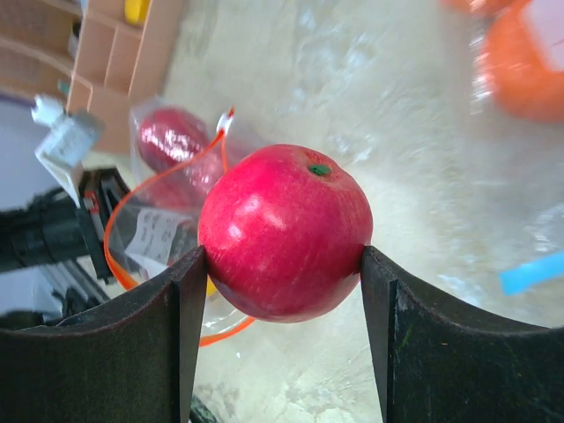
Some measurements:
Q1. Along the camera's left-right direction, which way would the printed label located at (543, 15) have to move to get closer to the red apple located at (285, 225): left or right?
A1. left

Q2. Sweeping a vertical line from the image's left edge toward its right, would it reach the red apple located at (285, 225) before the orange located at (523, 84)?
A2. yes

Q3. Tearing strips off a print of this image starting at its top, which of the printed label located at (543, 15) or the red apple located at (285, 225) is torn away first?
A3. the printed label

